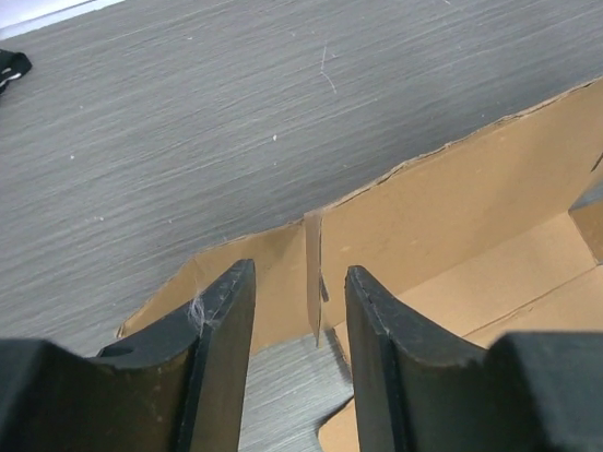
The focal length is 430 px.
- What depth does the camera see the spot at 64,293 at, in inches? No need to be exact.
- The camera is 16 in from the spot at 64,293.
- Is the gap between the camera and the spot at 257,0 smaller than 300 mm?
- no
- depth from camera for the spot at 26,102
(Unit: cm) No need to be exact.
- The camera is 43 cm from the spot at 26,102.
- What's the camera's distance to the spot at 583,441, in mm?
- That's 30 mm.
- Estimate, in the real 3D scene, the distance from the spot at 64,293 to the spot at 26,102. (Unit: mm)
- ~204 mm
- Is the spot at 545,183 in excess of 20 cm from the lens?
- yes
